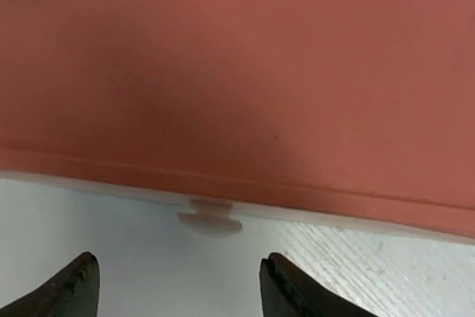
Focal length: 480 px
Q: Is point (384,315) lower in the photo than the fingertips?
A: Yes.
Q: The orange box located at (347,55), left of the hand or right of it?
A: Right.
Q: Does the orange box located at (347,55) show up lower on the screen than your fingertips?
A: No.
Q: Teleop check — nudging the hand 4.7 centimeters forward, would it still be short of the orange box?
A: No.
